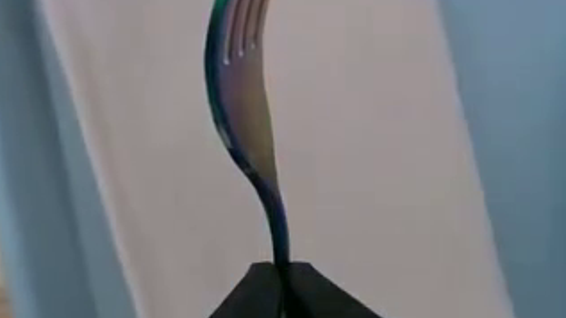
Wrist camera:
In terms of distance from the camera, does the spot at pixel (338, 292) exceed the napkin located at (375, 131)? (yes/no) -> No.
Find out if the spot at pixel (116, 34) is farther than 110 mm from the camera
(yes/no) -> Yes.
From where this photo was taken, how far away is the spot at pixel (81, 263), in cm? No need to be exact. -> 20 cm.
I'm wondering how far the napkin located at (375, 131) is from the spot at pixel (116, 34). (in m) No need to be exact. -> 0.10 m.
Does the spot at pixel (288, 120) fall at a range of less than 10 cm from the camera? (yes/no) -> No.
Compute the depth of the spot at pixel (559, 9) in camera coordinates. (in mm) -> 211 mm.
